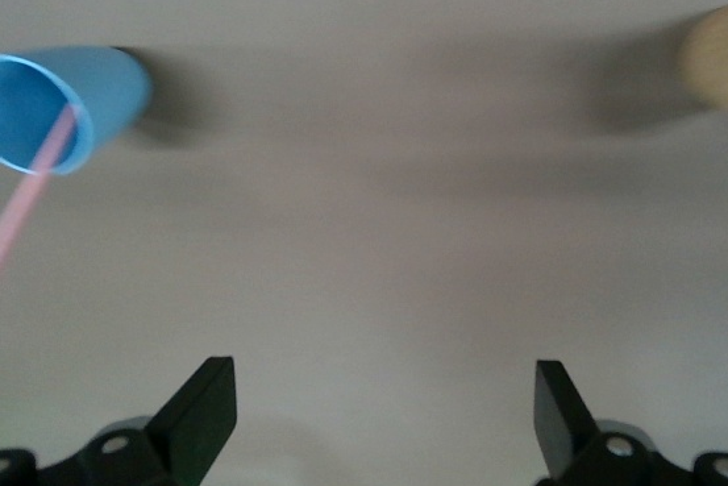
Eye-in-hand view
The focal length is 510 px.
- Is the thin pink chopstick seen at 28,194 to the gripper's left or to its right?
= left
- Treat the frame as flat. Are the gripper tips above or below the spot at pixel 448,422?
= above
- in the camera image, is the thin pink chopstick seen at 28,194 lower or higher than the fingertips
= higher
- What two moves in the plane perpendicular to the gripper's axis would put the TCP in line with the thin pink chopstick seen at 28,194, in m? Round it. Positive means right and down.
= (-0.20, -0.04)
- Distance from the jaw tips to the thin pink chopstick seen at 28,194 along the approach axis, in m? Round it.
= 0.12
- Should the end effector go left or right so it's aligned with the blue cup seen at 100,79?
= left
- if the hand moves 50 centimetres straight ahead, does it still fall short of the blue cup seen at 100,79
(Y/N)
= N
